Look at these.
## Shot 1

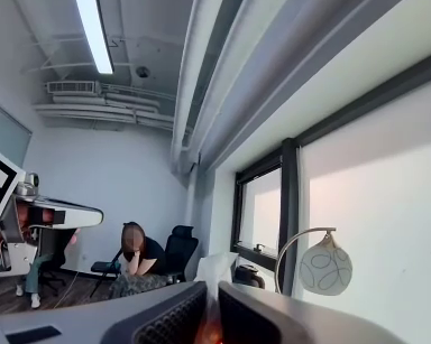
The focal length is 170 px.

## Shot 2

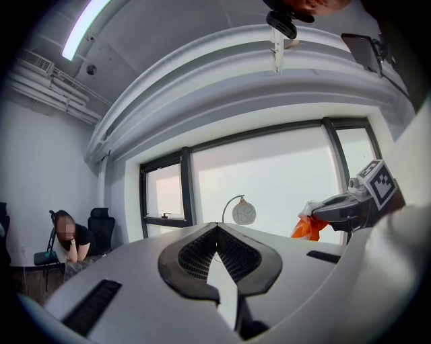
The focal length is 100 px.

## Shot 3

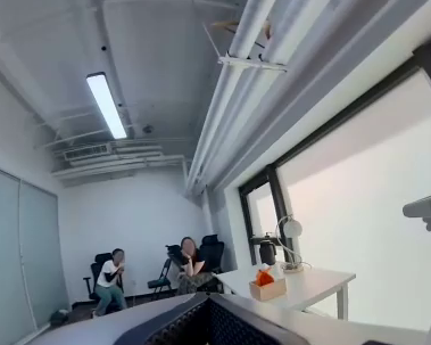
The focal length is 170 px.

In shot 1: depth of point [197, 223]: 2.38m
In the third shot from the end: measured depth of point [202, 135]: 1.64m
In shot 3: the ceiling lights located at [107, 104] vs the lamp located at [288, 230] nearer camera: the lamp
